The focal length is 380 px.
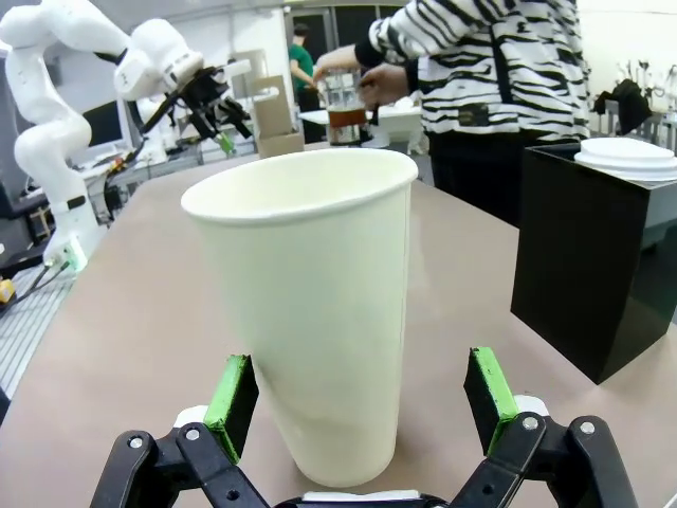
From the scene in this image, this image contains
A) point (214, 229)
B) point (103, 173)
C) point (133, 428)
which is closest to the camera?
point (214, 229)

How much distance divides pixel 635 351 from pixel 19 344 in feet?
3.16

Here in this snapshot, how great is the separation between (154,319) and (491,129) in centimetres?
56.6

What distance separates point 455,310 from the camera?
0.32m

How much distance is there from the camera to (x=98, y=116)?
266.0 centimetres

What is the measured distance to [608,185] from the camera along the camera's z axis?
0.18 m

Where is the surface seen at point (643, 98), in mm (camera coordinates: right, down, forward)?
(3194, -1717, 2844)

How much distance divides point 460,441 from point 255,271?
0.17m

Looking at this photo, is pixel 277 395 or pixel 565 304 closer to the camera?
pixel 277 395

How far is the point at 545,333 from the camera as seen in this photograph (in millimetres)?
270

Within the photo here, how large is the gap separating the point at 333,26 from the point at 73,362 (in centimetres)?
640.5

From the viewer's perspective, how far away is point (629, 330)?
0.673 ft

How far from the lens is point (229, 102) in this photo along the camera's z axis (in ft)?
2.46

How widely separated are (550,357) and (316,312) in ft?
0.72

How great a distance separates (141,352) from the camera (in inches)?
12.51

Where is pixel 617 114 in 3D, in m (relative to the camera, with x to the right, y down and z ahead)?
(3.080, -1.637, 3.239)

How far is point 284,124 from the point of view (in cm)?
85.2

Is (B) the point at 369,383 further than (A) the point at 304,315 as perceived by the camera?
Yes

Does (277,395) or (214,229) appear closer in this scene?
(214,229)

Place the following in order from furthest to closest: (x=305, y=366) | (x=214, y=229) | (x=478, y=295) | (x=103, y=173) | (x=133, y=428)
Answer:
(x=103, y=173) → (x=478, y=295) → (x=133, y=428) → (x=305, y=366) → (x=214, y=229)

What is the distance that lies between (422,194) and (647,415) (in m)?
0.49

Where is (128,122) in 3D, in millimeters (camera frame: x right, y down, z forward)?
(-1676, -1120, 2613)

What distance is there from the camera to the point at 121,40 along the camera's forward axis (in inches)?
27.75
